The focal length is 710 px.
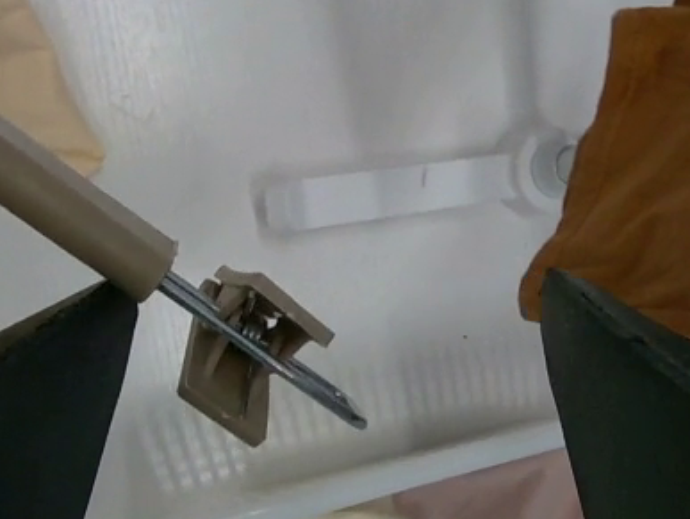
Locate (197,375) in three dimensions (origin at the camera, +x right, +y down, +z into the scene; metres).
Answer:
(-0.029, 0.023, 0.143)

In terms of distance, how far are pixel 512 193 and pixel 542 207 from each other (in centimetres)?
2.1

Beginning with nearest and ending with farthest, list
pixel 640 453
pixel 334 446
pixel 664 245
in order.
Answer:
pixel 640 453 < pixel 664 245 < pixel 334 446

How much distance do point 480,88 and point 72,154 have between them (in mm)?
252

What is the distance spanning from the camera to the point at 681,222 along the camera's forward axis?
203mm

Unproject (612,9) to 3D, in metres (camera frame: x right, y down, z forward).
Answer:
(0.189, -0.176, 0.480)

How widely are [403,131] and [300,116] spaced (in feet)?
0.219

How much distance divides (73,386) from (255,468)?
0.317 m

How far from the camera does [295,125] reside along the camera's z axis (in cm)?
41.3

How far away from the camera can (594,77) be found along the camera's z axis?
0.478m

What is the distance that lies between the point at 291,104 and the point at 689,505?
35.6 cm

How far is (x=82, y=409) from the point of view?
12.5cm

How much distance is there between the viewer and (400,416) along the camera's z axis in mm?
450

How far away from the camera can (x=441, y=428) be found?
1.508 ft

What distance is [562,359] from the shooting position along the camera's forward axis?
0.439ft

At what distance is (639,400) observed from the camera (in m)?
0.097

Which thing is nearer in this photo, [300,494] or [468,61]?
[300,494]

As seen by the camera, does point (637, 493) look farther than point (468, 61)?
No

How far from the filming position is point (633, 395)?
99mm

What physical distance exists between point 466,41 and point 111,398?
0.370m

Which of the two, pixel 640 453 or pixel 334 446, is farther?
pixel 334 446

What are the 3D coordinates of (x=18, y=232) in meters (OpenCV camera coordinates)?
(-0.170, -0.014, 0.370)

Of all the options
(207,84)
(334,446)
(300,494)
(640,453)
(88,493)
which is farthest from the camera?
(334,446)
